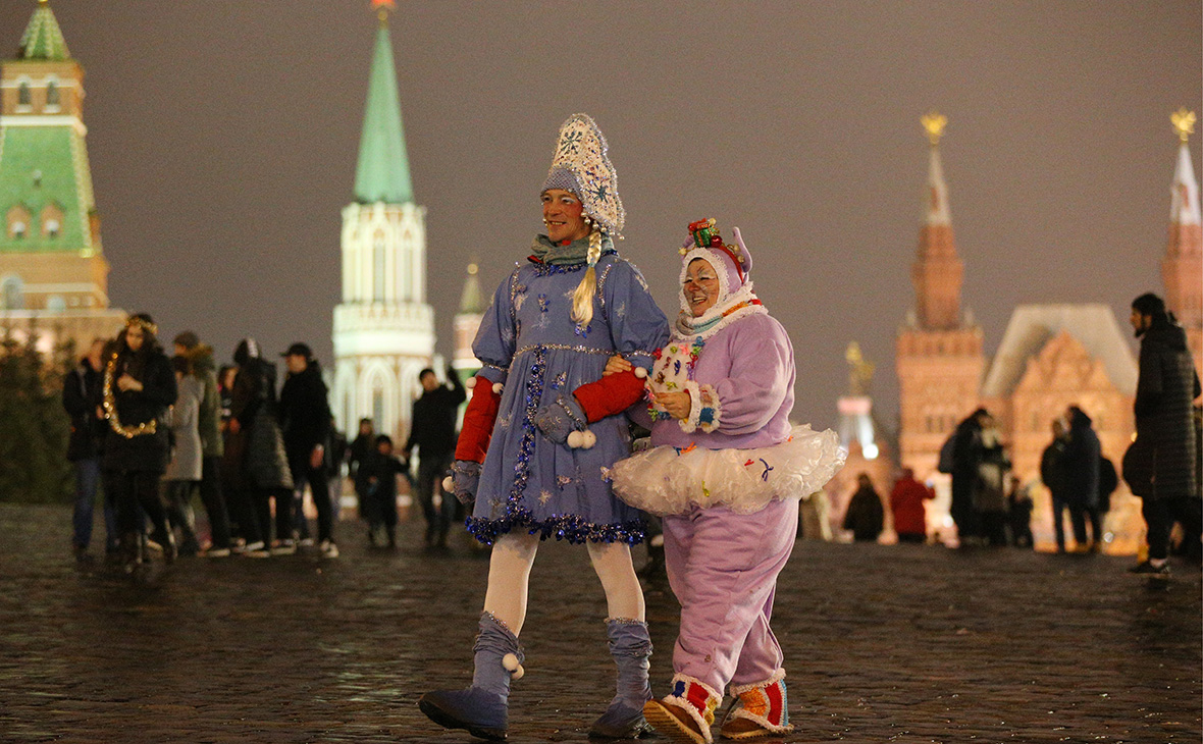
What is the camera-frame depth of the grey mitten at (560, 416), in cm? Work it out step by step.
Opposite edges: (541, 432), (581, 406)
Physical size across the line of sight ≈ 15.1 cm
Apparent size = sqrt((581 - 541)^2 + (432 - 406)^2) = 48 px
Focal length ≈ 1910 px
Depth = focal length * physical size / apparent size = 1910 * 15.1 / 48 = 600.9 cm
